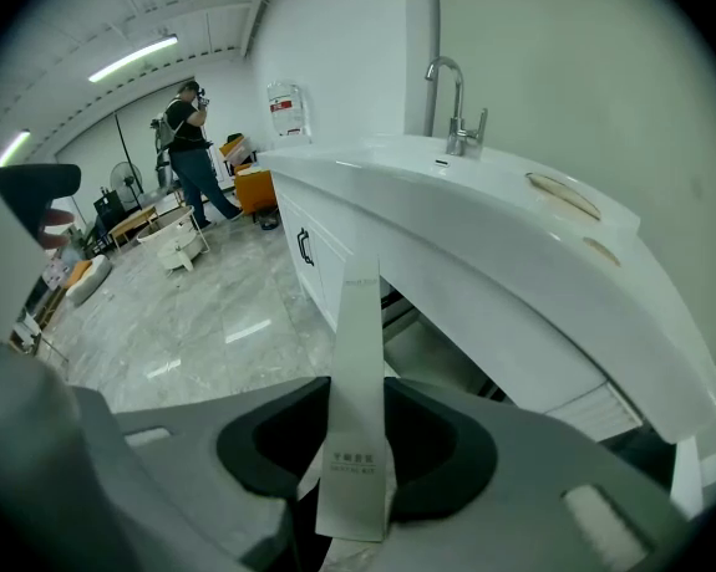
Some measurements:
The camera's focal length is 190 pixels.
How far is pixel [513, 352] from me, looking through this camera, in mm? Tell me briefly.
It's roughly 121 millimeters from the lens.
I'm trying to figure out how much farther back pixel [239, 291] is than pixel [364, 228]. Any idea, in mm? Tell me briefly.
It's 906 millimeters deeper.
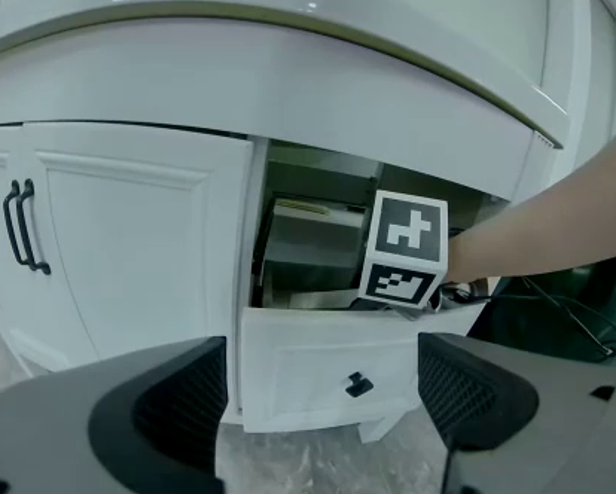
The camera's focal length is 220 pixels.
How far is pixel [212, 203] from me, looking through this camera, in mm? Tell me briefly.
It's roughly 185 millimeters from the lens.
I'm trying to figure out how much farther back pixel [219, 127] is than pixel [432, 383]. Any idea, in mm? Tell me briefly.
It's 84 millimeters deeper.
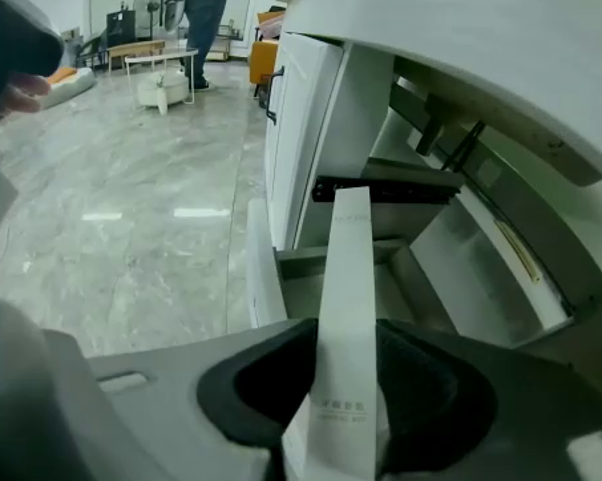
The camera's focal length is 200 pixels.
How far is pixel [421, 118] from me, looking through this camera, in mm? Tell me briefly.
It's roughly 458 millimeters from the lens.
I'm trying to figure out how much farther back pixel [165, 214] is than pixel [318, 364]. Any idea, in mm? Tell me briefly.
It's 671 millimeters deeper.
